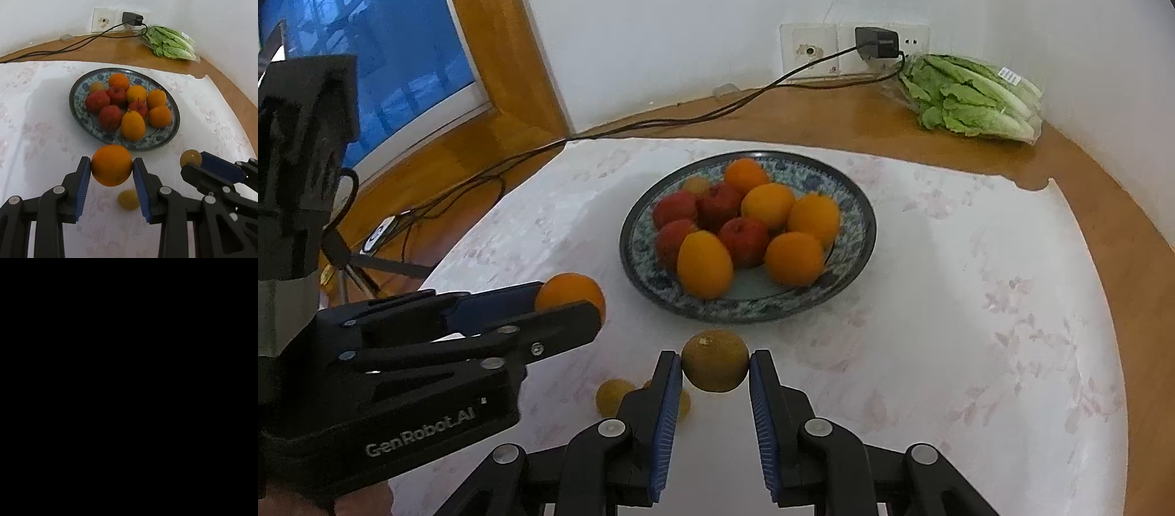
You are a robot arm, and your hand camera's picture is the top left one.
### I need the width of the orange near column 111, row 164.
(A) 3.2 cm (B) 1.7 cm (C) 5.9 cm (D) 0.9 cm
(A)

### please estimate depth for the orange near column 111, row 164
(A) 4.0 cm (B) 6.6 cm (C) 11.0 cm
(C)

